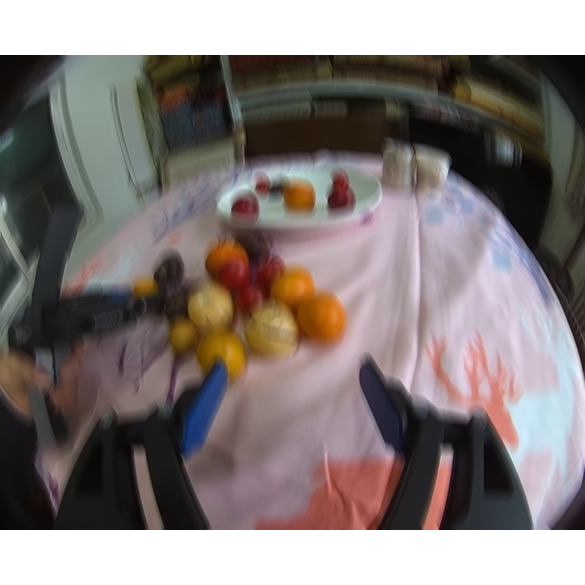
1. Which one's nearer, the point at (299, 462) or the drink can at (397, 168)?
point at (299, 462)
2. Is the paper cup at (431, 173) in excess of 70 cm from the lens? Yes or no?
no
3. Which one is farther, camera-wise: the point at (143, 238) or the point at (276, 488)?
point at (143, 238)
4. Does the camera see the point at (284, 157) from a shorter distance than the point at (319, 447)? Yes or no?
no
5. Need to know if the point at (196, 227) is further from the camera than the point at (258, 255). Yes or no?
yes
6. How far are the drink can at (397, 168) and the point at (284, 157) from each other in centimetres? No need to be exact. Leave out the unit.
92
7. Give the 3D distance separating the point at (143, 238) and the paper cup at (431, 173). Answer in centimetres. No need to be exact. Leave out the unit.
54
